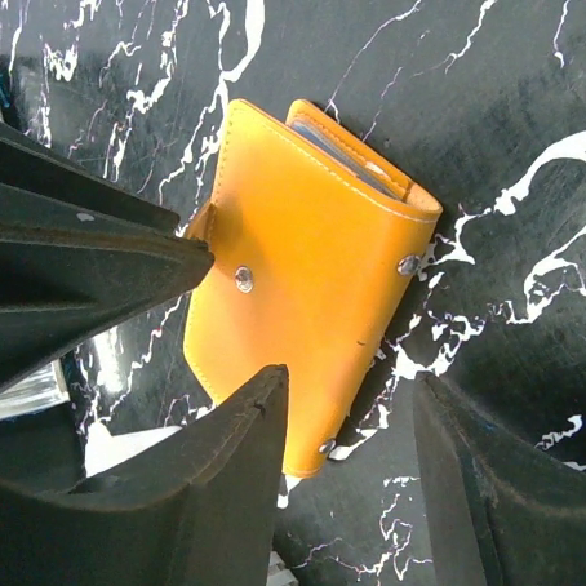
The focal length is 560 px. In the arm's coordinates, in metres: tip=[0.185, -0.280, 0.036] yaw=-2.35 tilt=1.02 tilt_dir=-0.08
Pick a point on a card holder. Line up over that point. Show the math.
Card holder: at (309, 271)
Spot straight below the gripper: (408, 365)
Error right in the image ≈ -0.022 m
Error up in the image ≈ 0.027 m
Image right, in the arm's axes = (cos(yaw), sin(yaw)) = (cos(-2.35), sin(-2.35)) = (-0.703, -0.711)
Image up, in the arm's axes = (-sin(yaw), cos(yaw)) = (0.711, -0.703)
Move = error right * image right + error up * image up = -0.022 * (-0.703, -0.711) + 0.027 * (0.711, -0.703) = (0.035, -0.003) m
Target = tip + move = (0.185, -0.280) + (0.035, -0.003) = (0.220, -0.283) m
Distance to move = sqrt(0.035^2 + (-0.003)^2) = 0.035 m
Lined up already (within 0.02 m)? 0.035 >= 0.02, so no
